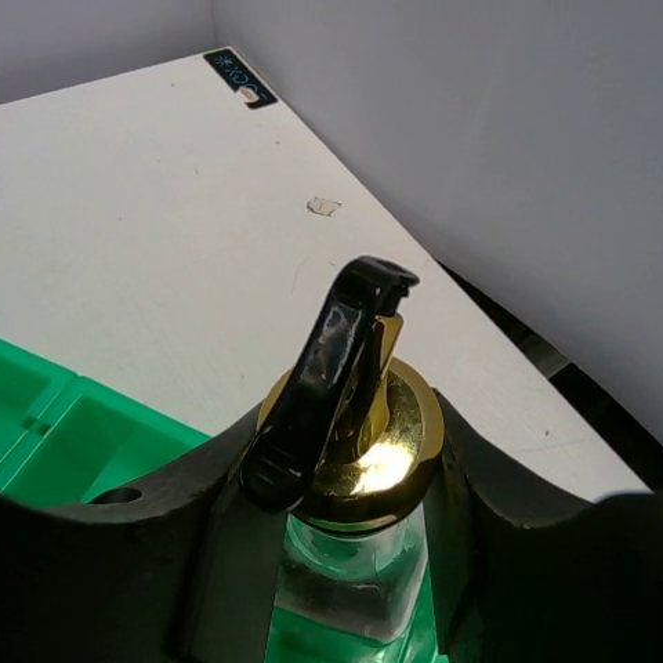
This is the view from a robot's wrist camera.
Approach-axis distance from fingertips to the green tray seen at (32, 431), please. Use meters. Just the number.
0.06
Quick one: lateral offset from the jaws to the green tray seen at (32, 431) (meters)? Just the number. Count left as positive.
0.18
